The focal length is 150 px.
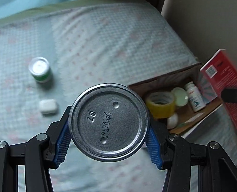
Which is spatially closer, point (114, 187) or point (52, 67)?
point (114, 187)

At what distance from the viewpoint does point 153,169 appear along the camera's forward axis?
1.269ft

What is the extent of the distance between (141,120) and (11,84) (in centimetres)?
48.7

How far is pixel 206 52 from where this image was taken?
704 mm

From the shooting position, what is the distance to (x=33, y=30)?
1.648ft

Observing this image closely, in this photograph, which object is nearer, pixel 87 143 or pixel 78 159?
pixel 87 143

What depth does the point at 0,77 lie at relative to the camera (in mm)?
397

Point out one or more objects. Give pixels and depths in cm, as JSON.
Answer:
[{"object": "metal can", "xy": [109, 122], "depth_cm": 10.2}]

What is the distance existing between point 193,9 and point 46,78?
83.5 cm

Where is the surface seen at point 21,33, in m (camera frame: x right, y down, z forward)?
(-0.425, -0.261, 0.482)

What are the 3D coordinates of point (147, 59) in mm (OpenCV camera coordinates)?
(113, -139, 543)

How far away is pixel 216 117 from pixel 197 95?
0.507 feet

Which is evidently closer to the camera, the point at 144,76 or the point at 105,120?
the point at 105,120

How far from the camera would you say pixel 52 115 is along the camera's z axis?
402 mm

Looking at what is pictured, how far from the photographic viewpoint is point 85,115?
0.101 metres

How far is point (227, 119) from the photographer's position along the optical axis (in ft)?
1.619

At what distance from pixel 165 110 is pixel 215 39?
0.558m

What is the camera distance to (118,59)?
0.519 metres
